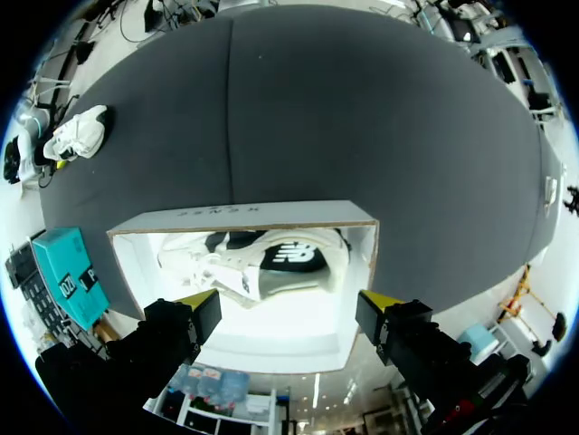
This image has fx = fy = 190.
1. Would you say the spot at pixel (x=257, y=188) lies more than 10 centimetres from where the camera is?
yes
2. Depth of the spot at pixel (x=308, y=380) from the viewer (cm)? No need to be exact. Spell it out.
one hundred sixty-eight centimetres
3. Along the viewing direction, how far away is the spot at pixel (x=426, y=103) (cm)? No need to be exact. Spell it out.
twenty-two centimetres
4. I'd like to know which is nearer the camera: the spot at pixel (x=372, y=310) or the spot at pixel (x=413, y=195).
the spot at pixel (x=372, y=310)
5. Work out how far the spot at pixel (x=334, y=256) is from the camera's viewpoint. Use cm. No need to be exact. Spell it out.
nineteen centimetres
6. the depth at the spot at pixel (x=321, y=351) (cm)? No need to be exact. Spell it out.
thirty-two centimetres
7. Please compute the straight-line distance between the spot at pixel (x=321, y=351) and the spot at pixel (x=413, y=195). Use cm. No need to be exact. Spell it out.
thirty-four centimetres
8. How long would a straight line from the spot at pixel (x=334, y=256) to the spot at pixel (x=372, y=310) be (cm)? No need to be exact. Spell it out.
eleven centimetres
